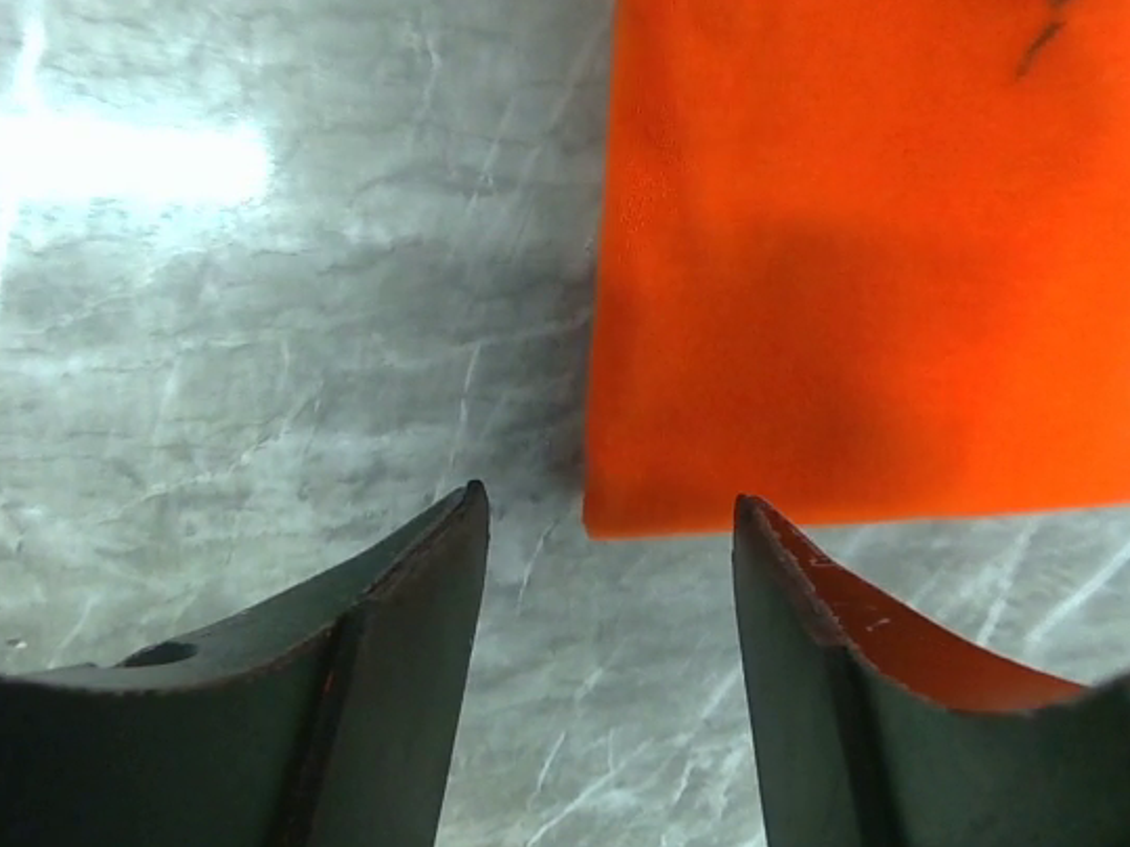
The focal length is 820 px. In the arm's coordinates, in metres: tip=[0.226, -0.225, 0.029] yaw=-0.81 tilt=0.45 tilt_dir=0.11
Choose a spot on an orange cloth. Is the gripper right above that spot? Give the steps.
Orange cloth: pixel (959, 229)
Spot straight below the gripper: (588, 462)
Error right in the image ≈ 0.070 m
Error up in the image ≈ 0.043 m
Image right, in the arm's axes = (cos(yaw), sin(yaw)) = (cos(-0.81), sin(-0.81)) = (0.689, -0.724)
Image up, in the arm's axes = (-sin(yaw), cos(yaw)) = (0.724, 0.689)
Move = error right · image right + error up · image up = 0.070 · (0.689, -0.724) + 0.043 · (0.724, 0.689) = (0.079, -0.021) m
Target = tip + move = (0.226, -0.225) + (0.079, -0.021) = (0.305, -0.246) m
Distance to move = √(0.079² + (-0.021)²) = 0.082 m
Lined up (within 0.02 m)? 0.082 ≥ 0.02, so no
